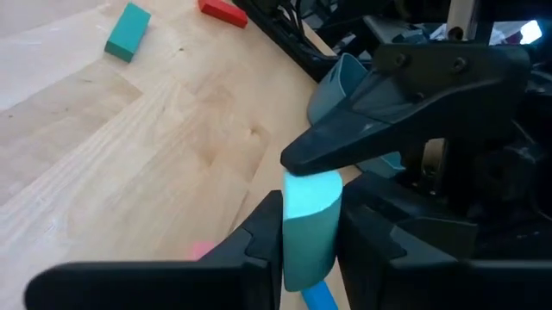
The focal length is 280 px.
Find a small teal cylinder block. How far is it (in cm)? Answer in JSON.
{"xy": [309, 226], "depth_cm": 7.7}
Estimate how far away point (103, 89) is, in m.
0.247
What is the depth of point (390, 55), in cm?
12.3
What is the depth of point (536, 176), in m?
0.112
